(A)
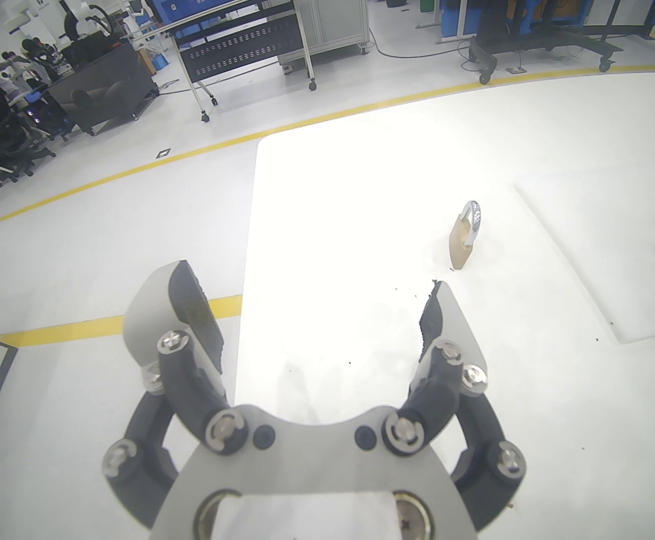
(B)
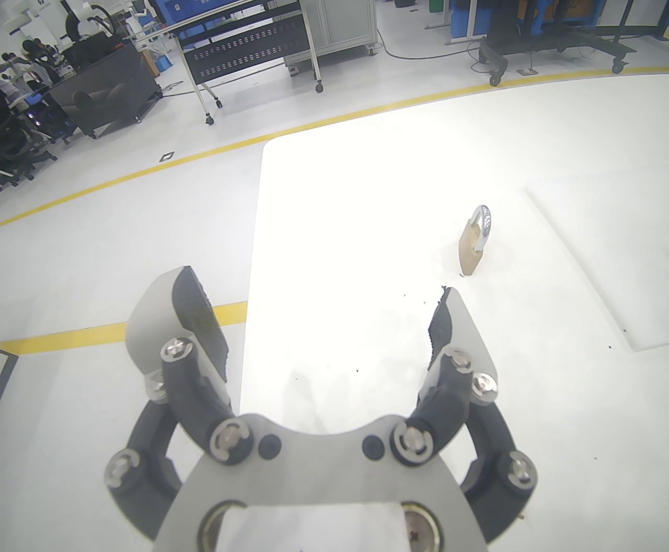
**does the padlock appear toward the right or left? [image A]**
right

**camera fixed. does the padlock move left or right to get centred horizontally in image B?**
left

